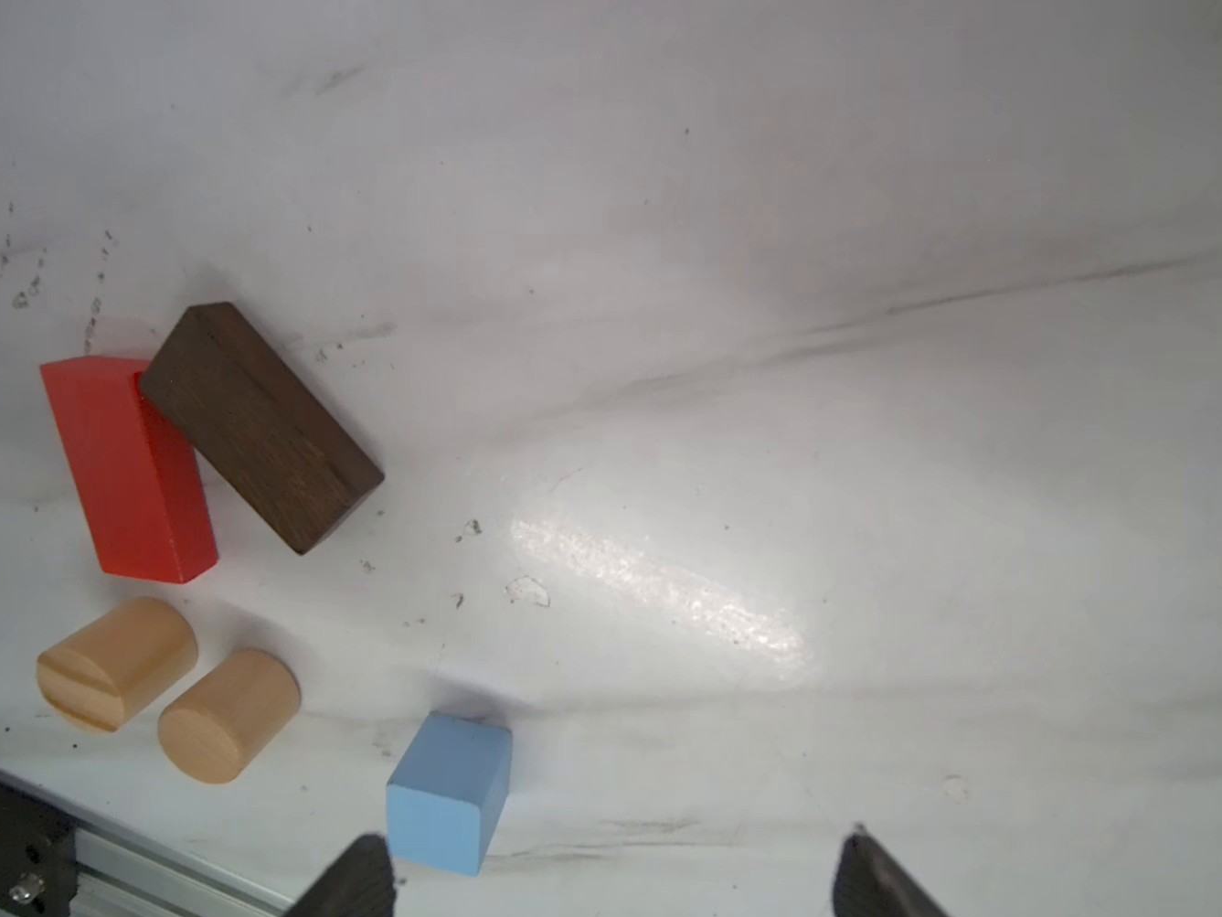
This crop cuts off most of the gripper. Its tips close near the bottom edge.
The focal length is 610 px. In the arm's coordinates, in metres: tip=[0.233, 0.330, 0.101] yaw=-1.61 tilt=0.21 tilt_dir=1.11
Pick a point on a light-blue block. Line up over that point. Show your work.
Light-blue block: at (451, 774)
Going straight down, the gripper lands at: (664, 590)
Offset right in the image ≈ -0.062 m
Offset up in the image ≈ -0.054 m
Image right, in the arm's axes = (cos(yaw), sin(yaw)) = (cos(-1.61), sin(-1.61)) = (-0.039, -0.999)
Image up, in the arm's axes = (-sin(yaw), cos(yaw)) = (0.999, -0.039)
Move = offset right · image right + offset up · image up = -0.062 · (-0.039, -0.999) + (-0.054) · (0.999, -0.039) = (-0.052, 0.064) m
Target = tip + move = (0.233, 0.330) + (-0.052, 0.064) = (0.181, 0.394) m
Length of the move = √((-0.052)² + 0.064²) = 0.082 m
Lined up before moving (within 0.02 m)? 0.082 ≥ 0.02, so no
